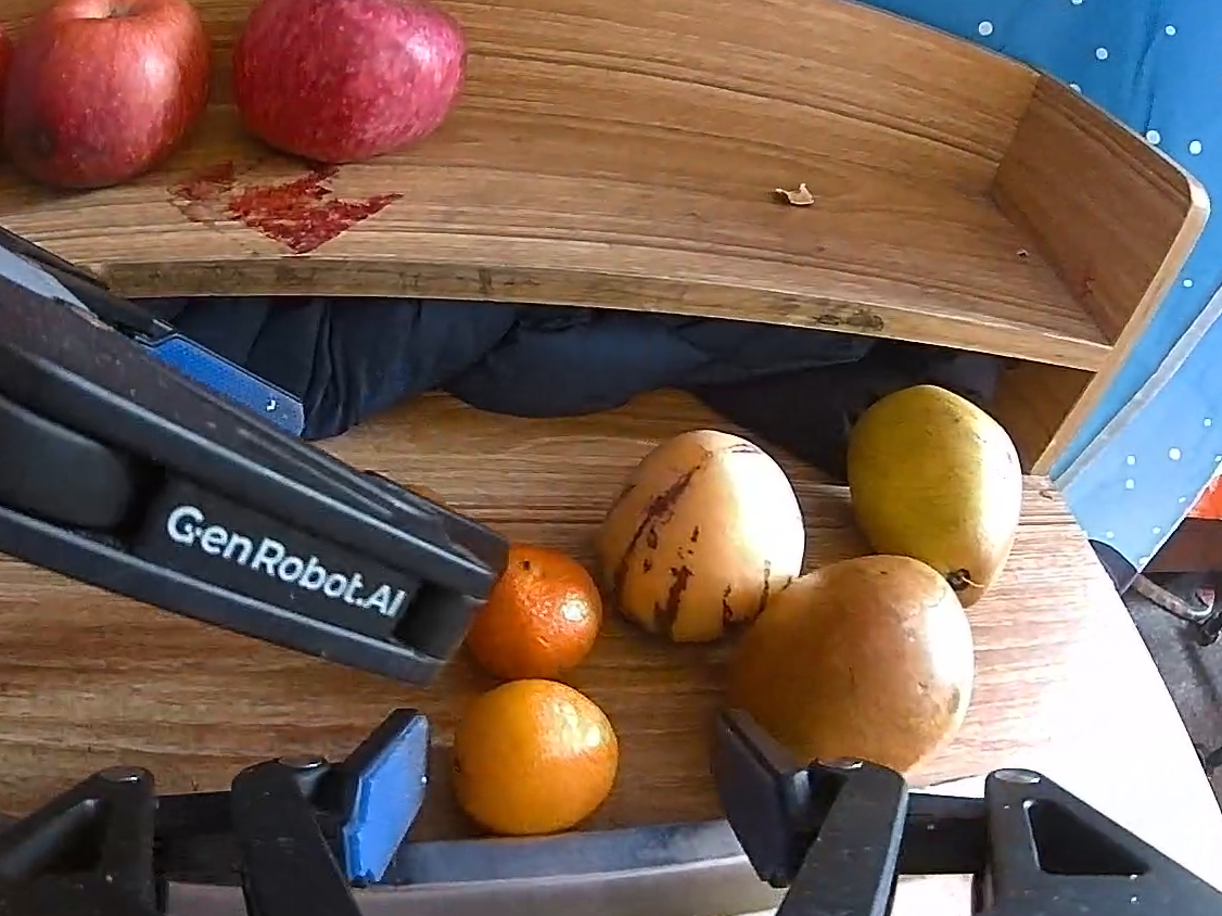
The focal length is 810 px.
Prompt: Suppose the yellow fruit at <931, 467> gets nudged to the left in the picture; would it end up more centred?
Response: Yes.

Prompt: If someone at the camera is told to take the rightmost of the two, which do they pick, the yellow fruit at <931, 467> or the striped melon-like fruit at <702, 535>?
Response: The yellow fruit.

